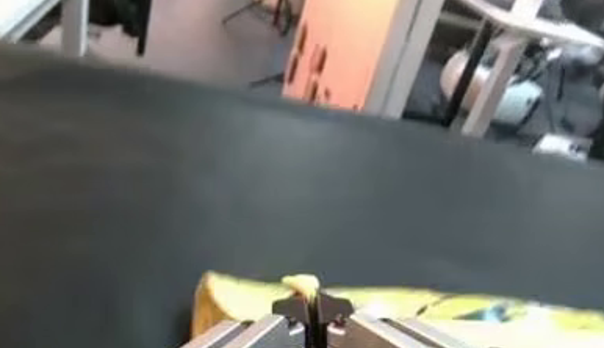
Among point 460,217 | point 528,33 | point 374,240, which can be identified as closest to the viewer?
point 374,240

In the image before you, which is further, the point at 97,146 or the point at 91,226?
the point at 97,146

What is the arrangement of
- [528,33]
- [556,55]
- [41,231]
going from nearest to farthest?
[41,231], [528,33], [556,55]

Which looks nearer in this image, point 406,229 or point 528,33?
point 406,229

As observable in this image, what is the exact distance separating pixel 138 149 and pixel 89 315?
0.563ft

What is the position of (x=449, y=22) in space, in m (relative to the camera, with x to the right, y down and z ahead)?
(1.070, -1.092, 3.770)

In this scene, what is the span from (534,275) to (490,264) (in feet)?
0.13

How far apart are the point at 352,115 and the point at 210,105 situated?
0.16 metres

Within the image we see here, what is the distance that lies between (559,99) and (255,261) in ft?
12.84

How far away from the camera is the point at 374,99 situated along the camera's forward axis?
1280mm

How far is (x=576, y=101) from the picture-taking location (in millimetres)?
3810

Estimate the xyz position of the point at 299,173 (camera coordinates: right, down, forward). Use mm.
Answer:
(-2, 0, 454)

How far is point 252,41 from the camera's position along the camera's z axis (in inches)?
121.05

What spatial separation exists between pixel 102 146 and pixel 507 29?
1240 mm

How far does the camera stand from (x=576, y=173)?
62.0cm

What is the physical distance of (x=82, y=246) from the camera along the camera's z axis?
31.5cm

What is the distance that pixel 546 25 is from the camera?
1395 millimetres

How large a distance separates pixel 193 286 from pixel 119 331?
5.4 cm

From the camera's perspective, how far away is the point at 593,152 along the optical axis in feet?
7.33

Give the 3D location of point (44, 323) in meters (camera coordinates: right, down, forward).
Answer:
(-0.135, 0.078, 0.263)

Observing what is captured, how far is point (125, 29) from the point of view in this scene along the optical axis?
181.2 cm

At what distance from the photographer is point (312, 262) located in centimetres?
36.3
